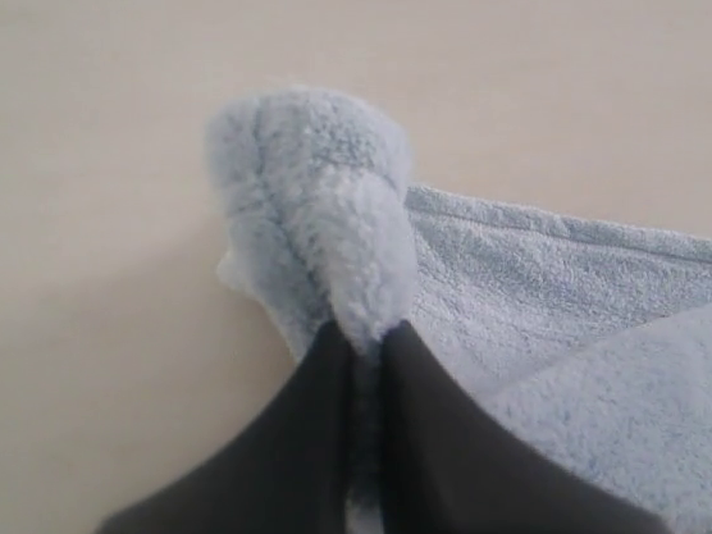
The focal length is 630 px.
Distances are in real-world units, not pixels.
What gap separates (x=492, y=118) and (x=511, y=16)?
0.101 meters

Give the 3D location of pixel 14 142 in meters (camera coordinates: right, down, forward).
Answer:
(-0.204, -0.075, 0.380)

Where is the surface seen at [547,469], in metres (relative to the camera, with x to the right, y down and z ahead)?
(0.020, 0.021, 0.068)

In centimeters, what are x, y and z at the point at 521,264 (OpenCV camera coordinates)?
(9.8, -0.2, 37.4)

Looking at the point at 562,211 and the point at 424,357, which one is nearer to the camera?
the point at 424,357

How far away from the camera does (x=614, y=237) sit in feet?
1.276

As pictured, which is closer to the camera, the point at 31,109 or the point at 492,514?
the point at 492,514

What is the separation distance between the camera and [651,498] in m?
0.305

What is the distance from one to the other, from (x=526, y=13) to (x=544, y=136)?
0.374 feet

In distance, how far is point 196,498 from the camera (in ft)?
0.203

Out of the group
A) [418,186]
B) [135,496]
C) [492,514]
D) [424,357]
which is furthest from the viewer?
[418,186]

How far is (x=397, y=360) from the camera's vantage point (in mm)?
99

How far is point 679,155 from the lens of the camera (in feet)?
1.411

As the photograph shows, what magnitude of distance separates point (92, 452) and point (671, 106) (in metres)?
0.428

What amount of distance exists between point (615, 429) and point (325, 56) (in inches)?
11.51

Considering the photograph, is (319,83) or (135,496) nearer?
(135,496)

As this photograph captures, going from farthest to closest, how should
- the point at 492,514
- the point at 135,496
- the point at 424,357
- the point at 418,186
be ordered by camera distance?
the point at 418,186
the point at 135,496
the point at 424,357
the point at 492,514

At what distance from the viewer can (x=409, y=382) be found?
3.61 inches

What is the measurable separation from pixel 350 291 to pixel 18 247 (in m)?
0.295

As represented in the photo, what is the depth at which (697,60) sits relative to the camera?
1.535ft

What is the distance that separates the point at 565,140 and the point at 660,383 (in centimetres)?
17.2

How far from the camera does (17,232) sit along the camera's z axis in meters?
0.356

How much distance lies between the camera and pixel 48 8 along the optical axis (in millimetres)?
428
